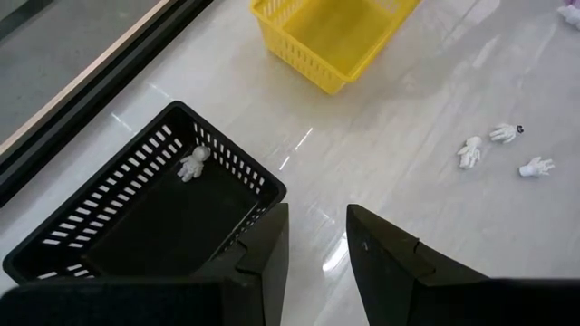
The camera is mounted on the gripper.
Operator: Lining up with the black basket located at 137,217 — what's the left/right and up/down move for the gripper? Roughly is fine.
Robot: 14 cm to the left, 7 cm down.
Operator: What's the along-axis gap between the gripper tips and the black basket located at 137,217? Roughly is fine.
Robot: 12 cm.
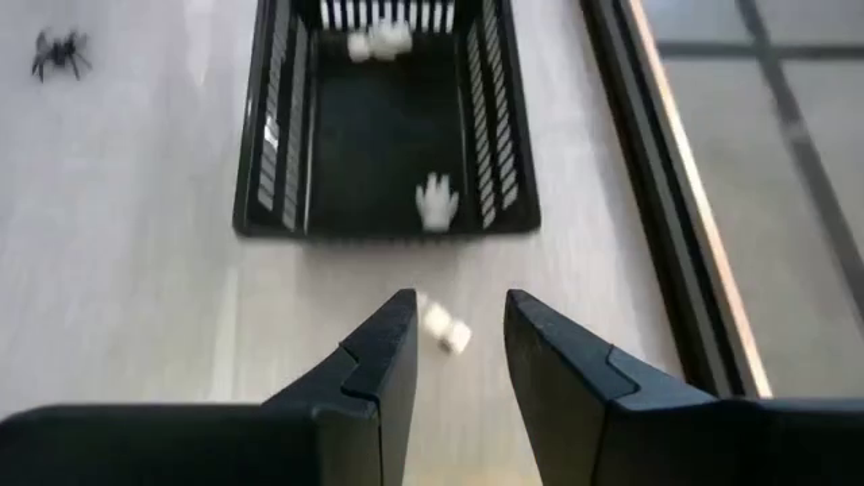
Operator: Lining up with the white trinket located at 443,328 — what's the left/right and up/down move for the gripper? Roughly is fine.
Robot: 0 cm to the left, 5 cm down.
Operator: What's the along-axis gap between the gripper tips and the white trinket located at 443,328? Roughly is fine.
Robot: 8 cm.
